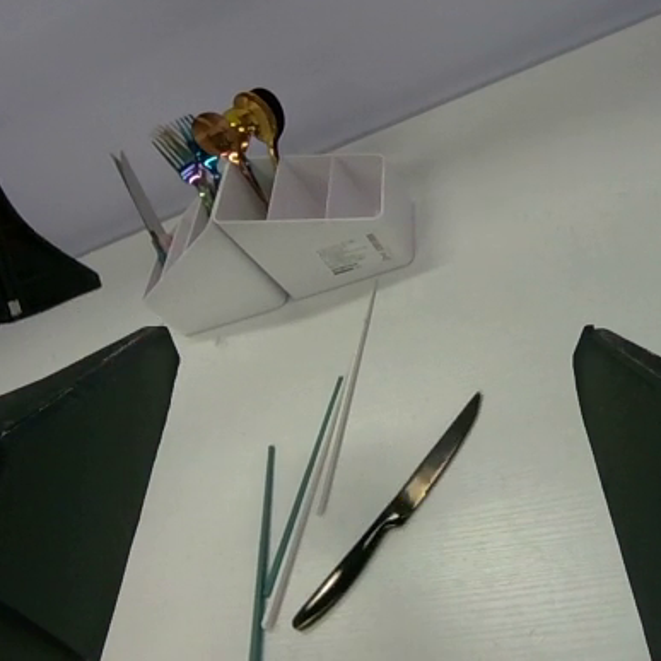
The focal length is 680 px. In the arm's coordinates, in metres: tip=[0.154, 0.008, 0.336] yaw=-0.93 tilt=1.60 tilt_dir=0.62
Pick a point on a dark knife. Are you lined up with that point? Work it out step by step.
Dark knife: at (400, 508)
Where the gripper would land if lowered straight down: (659, 658)
Error right in the picture: about -0.154 m
Error up in the picture: about 0.112 m
Picture right, in the arm's axes = (cos(yaw), sin(yaw)) = (cos(-0.93), sin(-0.93)) = (0.598, -0.802)
Picture up, in the arm's axes = (-sin(yaw), cos(yaw)) = (0.802, 0.598)
Move = error right * picture right + error up * picture up = -0.154 * (0.598, -0.802) + 0.112 * (0.802, 0.598) = (-0.002, 0.190) m
Target = tip + move = (0.154, 0.008) + (-0.002, 0.190) = (0.152, 0.198) m
Length of the move = sqrt((-0.002)^2 + 0.190^2) = 0.190 m
Lined up (within 0.02 m)? 0.190 >= 0.02, so no
